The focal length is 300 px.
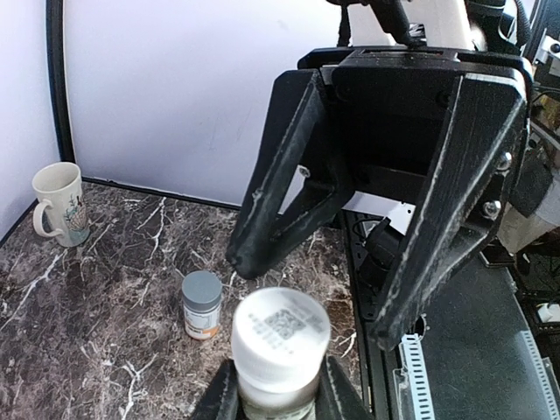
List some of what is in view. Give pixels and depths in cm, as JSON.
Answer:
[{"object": "mug", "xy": [60, 204], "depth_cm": 41.3}, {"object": "small white bottle", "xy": [280, 336], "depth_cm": 6.9}]

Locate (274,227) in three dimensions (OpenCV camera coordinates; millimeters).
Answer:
(1, 6, 109)

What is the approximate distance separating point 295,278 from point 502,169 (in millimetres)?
485

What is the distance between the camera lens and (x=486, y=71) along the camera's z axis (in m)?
0.072

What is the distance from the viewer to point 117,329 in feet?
1.285

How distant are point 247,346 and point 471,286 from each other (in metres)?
0.736

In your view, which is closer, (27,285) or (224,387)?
(224,387)

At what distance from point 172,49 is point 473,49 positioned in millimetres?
575

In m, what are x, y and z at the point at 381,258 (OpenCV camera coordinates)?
(0.181, 0.079, 0.477)

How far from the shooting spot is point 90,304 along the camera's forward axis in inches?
16.15

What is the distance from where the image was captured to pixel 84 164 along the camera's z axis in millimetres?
696

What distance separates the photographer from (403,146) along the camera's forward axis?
0.116 metres

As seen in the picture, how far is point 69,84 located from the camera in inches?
21.96

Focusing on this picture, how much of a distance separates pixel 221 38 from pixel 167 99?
0.578ft

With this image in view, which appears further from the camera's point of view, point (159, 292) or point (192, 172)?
point (192, 172)

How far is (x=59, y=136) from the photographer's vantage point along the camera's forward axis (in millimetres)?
614

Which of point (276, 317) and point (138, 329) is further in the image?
point (138, 329)

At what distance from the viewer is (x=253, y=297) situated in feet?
0.262
